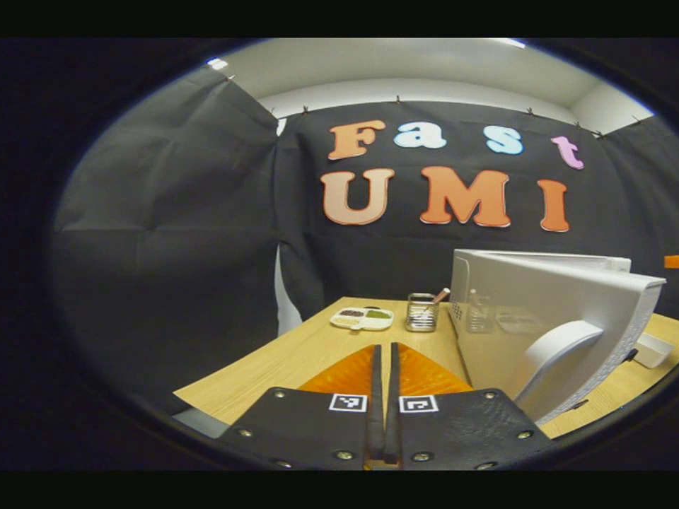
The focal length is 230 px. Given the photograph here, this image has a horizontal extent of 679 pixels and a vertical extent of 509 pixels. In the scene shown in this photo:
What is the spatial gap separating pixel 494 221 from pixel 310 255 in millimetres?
852

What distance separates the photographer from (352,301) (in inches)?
33.90

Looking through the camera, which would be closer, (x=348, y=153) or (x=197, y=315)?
(x=197, y=315)

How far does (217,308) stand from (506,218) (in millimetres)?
1193

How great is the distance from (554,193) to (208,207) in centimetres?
142.6

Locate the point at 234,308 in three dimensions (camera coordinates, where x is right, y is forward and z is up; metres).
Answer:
(-0.437, 0.832, -0.242)

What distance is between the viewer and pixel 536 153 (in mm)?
653

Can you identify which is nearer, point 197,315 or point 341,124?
point 197,315

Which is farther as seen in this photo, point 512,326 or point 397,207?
point 397,207

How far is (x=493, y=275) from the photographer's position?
0.260 m

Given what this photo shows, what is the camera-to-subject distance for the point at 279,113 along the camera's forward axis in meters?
1.188

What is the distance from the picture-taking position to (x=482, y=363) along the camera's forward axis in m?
0.240

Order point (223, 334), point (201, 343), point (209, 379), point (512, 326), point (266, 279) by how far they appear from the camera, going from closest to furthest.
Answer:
point (512, 326), point (209, 379), point (201, 343), point (223, 334), point (266, 279)

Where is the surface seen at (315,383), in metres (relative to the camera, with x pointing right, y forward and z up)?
(-0.014, 0.093, -0.070)

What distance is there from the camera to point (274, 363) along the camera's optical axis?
0.357 metres

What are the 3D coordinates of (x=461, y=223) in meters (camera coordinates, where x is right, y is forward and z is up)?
(0.469, 0.778, 0.140)

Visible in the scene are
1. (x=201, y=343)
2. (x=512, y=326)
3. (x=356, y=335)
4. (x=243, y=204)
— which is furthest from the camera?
(x=243, y=204)

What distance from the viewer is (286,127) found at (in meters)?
1.095

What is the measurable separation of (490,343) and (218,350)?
888 mm

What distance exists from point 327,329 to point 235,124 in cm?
101.2

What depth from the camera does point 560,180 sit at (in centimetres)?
60.8

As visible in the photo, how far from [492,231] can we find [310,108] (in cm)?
127.8

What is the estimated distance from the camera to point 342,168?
961mm
